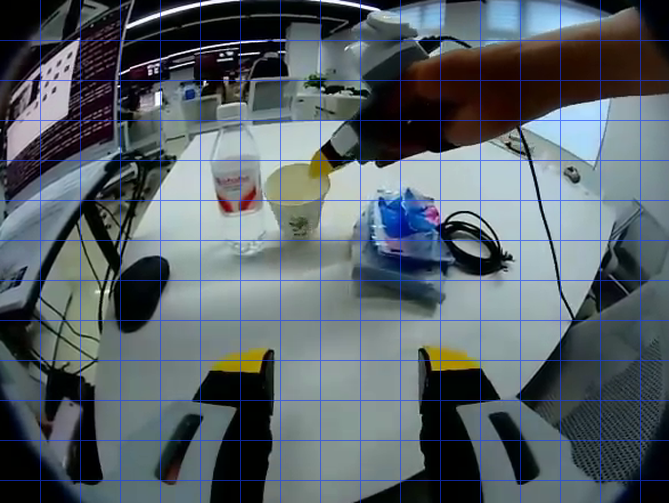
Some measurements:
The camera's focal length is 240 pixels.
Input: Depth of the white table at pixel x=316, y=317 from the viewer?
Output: ~223 mm
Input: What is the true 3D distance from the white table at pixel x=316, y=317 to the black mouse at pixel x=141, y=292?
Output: ~197 mm
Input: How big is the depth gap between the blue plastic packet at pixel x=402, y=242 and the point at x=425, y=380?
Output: ~190 mm
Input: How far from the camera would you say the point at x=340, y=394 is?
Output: ~166 mm
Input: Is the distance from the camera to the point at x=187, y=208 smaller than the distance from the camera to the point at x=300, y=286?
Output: Nope
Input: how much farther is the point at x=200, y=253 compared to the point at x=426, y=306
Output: ~45 mm
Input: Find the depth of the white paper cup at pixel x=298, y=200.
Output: ~274 mm
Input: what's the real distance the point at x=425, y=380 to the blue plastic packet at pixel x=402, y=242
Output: ~204 mm
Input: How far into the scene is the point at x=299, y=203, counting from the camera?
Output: ~274 mm
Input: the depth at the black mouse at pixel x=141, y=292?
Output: ~199 mm
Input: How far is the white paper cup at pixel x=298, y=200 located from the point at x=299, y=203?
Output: ~4 mm
